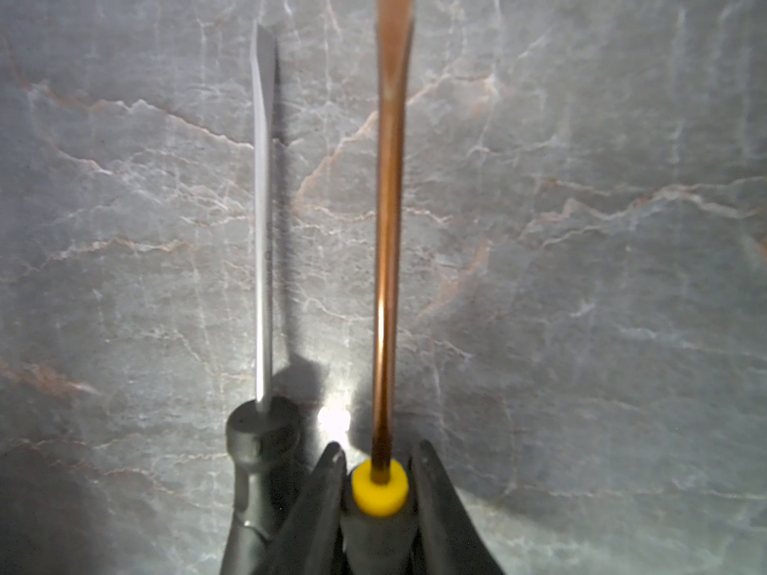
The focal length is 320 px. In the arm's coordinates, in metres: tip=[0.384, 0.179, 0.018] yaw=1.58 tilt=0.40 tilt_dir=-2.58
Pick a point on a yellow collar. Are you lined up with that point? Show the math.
Yellow collar: pixel (380, 496)
Where the gripper would land: (375, 465)
Error right in the picture ~ 0.005 m
Error up in the picture ~ 0.006 m (measured parallel to the ground, though from here the point appears below the landing spot)
Picture right, in the arm's axes = (cos(yaw), sin(yaw)) = (cos(1.58), sin(1.58)) = (-0.009, 1.000)
Picture up, in the arm's axes = (-sin(yaw), cos(yaw)) = (-1.000, -0.009)
Move = error right * picture right + error up * picture up = 0.005 * (-0.009, 1.000) + 0.006 * (-1.000, -0.009) = (-0.006, 0.005) m
New position = tip + move = (0.384, 0.179) + (-0.006, 0.005) = (0.378, 0.184) m
Distance to move = sqrt((-0.006)**2 + 0.005**2) = 0.008 m
Lined up (within 0.02 m)? 0.008 < 0.02, so yes
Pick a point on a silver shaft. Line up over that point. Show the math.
Silver shaft: pixel (263, 224)
Where the gripper would land: (375, 465)
Error right in the picture ~ -0.035 m
Error up in the picture ~ 0.066 m
Picture right, in the arm's axes = (cos(yaw), sin(yaw)) = (cos(1.58), sin(1.58)) = (-0.009, 1.000)
Picture up, in the arm's axes = (-sin(yaw), cos(yaw)) = (-1.000, -0.009)
Move = error right * picture right + error up * picture up = -0.035 * (-0.009, 1.000) + 0.066 * (-1.000, -0.009) = (-0.066, -0.036) m
New position = tip + move = (0.384, 0.179) + (-0.066, -0.036) = (0.318, 0.143) m
Distance to move = sqrt((-0.066)**2 + (-0.036)**2) = 0.075 m
Already lined up (within 0.02 m)? 0.075 >= 0.02, so no
